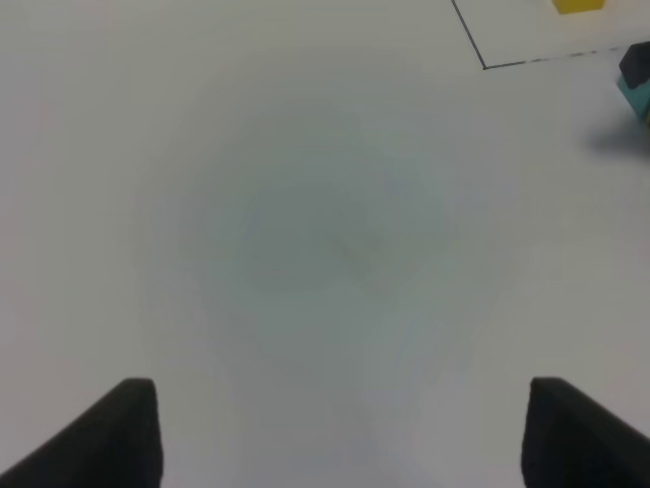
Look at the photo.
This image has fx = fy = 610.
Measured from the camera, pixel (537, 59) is five hundred twenty-four millimetres away.
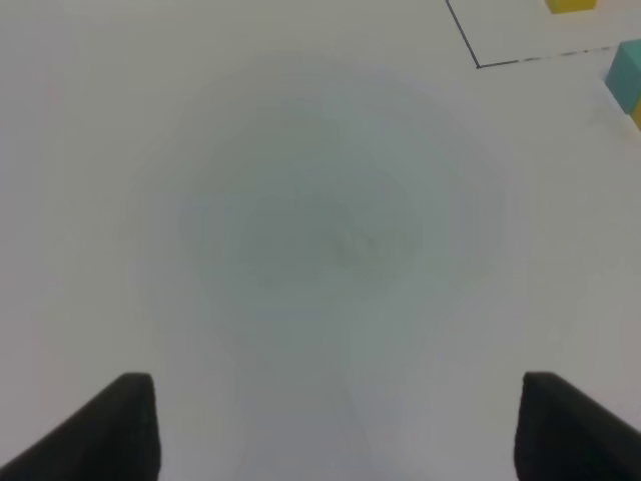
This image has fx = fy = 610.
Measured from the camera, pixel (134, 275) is three hundred ninety-eight millimetres away.
